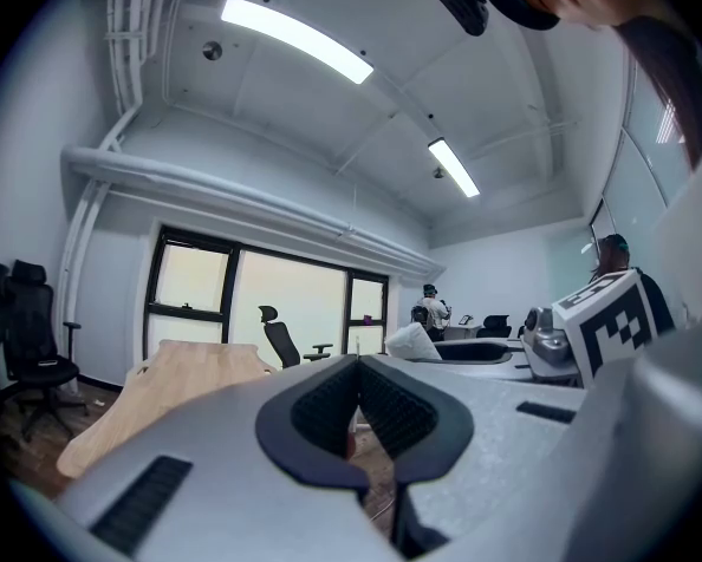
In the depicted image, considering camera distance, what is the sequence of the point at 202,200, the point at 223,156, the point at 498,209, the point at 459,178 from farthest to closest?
1. the point at 498,209
2. the point at 459,178
3. the point at 223,156
4. the point at 202,200

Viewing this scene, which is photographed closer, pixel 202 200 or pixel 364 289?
pixel 202 200

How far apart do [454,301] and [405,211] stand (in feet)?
6.728

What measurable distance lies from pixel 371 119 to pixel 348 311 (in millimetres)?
2695

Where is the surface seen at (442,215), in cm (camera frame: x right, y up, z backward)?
(207.3, 147.4, -356.9)

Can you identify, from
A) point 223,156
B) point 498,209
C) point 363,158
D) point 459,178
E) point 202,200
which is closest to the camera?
point 202,200

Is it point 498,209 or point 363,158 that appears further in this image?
point 498,209

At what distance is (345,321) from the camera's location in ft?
9.113

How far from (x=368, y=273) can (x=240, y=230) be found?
2.124 meters

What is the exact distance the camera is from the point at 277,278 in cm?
224.5

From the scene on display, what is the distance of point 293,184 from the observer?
76.92 inches

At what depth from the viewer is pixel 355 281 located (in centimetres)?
298.7

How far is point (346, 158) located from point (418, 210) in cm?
204.5

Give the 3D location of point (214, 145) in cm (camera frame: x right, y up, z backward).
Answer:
(-150.9, 144.4, -134.7)

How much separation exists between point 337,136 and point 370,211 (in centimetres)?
124.0

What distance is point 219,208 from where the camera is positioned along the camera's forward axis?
152.0 cm

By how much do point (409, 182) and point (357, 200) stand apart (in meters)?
1.022

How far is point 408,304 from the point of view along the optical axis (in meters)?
3.336

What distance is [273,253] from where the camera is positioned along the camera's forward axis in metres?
2.200

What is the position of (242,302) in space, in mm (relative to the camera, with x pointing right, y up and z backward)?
(-1301, -275, -1964)

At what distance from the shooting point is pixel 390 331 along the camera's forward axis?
3.189 metres

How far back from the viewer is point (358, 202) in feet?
8.503

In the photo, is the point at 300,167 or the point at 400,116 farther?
the point at 300,167
